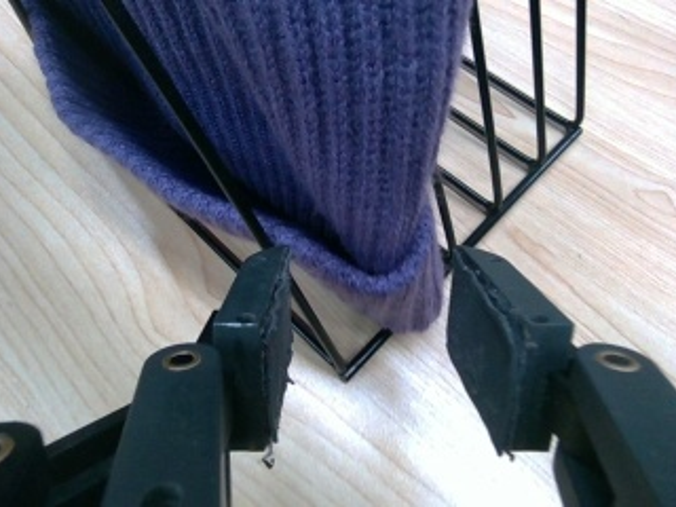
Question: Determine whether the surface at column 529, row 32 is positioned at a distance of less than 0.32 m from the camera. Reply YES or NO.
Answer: YES

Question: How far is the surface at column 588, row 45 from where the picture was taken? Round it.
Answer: approximately 0.24 m

